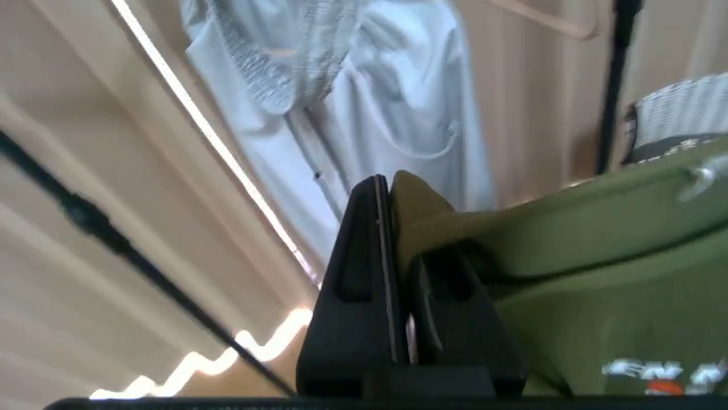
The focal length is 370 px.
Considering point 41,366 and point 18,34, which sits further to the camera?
point 41,366

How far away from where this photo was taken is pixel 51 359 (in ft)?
3.407

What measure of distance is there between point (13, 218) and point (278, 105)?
73.9 cm

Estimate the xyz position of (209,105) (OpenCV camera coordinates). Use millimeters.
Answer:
(-295, -197, 708)

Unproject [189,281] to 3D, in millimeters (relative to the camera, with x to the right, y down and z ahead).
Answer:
(-468, 203, 992)

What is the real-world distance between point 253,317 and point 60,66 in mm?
805

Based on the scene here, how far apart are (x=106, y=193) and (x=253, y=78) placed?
1.837ft

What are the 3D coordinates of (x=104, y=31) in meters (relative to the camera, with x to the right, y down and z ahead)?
(-0.428, -0.291, 0.601)

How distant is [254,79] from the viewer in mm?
431

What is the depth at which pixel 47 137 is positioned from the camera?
0.681 meters

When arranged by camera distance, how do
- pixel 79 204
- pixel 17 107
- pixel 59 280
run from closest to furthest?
pixel 79 204
pixel 17 107
pixel 59 280

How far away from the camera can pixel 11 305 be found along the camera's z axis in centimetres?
90.0

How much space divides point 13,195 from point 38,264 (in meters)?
0.202

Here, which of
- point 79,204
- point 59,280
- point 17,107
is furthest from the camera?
point 59,280

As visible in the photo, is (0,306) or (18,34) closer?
(18,34)

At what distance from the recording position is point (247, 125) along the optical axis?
56.6cm

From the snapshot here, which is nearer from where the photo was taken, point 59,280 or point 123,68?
point 123,68

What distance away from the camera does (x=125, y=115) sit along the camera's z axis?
69.4cm

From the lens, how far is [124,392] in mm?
1212

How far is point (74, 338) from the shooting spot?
1014 mm

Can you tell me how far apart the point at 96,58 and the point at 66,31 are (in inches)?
2.03

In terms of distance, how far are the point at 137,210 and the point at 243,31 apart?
0.585m

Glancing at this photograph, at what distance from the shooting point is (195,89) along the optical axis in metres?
0.686
